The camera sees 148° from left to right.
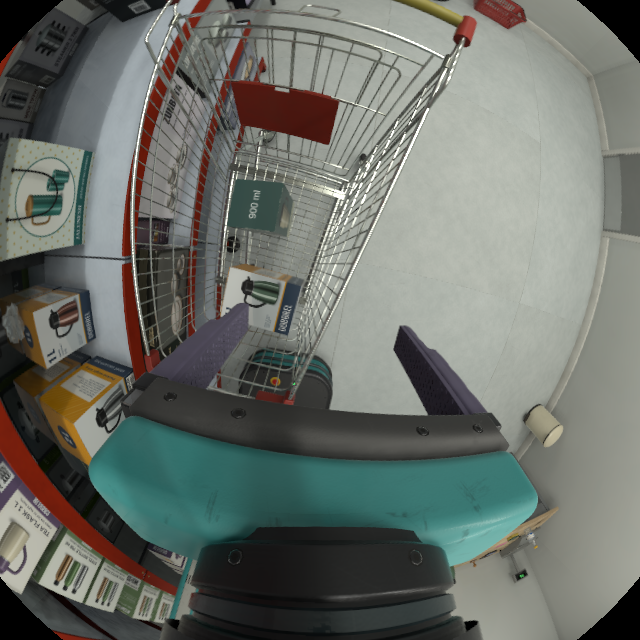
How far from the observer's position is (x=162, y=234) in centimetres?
73.8

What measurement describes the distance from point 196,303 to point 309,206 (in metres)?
0.76

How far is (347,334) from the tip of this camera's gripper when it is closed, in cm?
117.6

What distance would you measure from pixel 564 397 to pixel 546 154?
2059 mm

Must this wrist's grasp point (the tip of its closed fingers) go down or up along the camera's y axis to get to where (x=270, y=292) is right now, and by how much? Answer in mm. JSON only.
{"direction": "up", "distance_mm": 83}

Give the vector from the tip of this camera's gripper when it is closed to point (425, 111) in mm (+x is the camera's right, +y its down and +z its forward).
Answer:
(157, -323, 49)

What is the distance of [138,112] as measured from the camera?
1.106ft

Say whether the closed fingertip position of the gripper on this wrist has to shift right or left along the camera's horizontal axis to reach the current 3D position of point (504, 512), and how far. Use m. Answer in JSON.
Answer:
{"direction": "right", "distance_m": 0.045}

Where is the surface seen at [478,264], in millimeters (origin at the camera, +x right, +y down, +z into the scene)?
(932, -326, 1224)

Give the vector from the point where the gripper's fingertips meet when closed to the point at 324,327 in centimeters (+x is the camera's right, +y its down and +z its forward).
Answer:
(0.5, 0.7, 21.9)

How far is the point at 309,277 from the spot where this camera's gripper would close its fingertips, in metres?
0.64

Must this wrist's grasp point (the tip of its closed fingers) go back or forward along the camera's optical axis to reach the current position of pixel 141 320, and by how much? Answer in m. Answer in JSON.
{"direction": "forward", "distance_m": 0.235}

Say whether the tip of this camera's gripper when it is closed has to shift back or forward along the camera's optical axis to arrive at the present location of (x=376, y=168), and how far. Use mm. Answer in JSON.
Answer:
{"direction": "forward", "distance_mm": 235}

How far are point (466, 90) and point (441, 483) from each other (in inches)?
73.85

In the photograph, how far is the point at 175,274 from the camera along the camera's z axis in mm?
738

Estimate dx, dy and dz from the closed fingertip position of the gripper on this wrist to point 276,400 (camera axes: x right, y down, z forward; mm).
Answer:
(-100, 172, 316)

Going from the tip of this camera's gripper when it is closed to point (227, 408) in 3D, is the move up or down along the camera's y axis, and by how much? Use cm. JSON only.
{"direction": "down", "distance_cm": 2.1}

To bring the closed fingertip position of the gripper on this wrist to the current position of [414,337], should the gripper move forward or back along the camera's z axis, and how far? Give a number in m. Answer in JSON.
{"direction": "back", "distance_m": 0.027}

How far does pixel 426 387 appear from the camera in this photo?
0.14 meters

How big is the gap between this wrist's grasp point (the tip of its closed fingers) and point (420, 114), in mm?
373
